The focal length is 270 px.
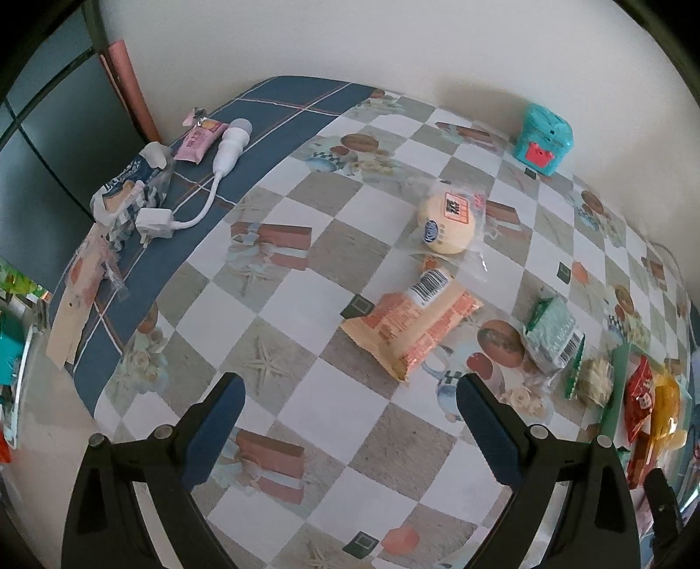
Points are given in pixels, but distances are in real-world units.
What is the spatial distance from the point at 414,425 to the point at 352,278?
13.7 centimetres

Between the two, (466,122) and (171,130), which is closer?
(466,122)

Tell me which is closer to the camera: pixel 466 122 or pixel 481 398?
pixel 481 398

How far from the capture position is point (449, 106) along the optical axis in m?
0.36

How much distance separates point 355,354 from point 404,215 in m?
0.15

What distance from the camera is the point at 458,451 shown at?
179 millimetres

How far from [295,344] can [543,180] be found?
1.359 ft

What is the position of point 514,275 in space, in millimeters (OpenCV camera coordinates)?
(170, -26, 238)

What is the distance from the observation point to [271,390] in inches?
8.01

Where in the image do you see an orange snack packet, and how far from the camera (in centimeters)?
(411, 326), 18.8 centimeters

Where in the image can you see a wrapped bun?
(448, 218)

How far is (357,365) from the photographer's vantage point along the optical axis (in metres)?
0.21

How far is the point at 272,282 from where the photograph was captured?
9.51 inches

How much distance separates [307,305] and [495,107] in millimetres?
442

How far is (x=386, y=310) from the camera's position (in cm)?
19.8

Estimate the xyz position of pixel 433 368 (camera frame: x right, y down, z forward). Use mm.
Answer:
(69, 55, 207)

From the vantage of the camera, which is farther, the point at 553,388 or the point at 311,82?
the point at 311,82

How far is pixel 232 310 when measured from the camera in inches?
9.11

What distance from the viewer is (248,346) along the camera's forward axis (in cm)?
21.8

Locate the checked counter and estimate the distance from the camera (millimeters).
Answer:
[280,306], 232 millimeters
